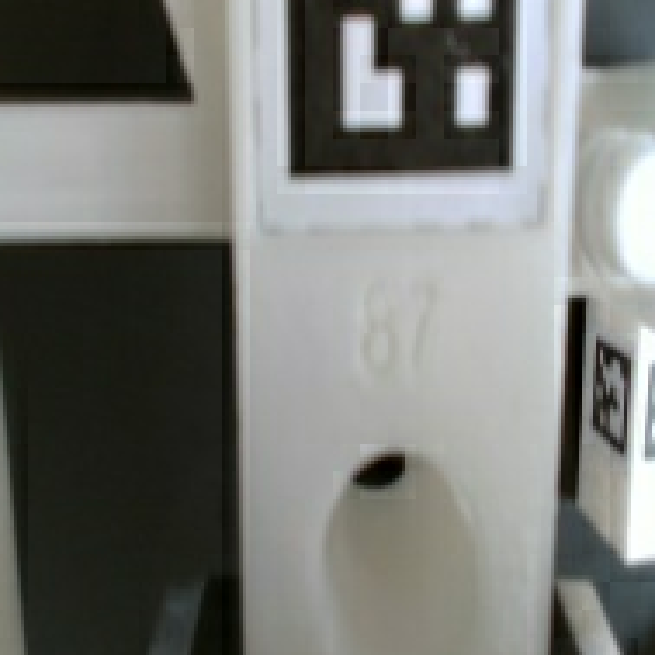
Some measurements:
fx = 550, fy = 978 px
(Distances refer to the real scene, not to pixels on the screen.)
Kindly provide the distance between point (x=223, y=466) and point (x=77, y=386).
About 53 mm
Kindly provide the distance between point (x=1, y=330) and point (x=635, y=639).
About 247 mm
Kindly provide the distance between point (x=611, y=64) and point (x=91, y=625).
About 221 mm
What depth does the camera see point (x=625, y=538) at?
About 180 mm
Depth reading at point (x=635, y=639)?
About 218 mm
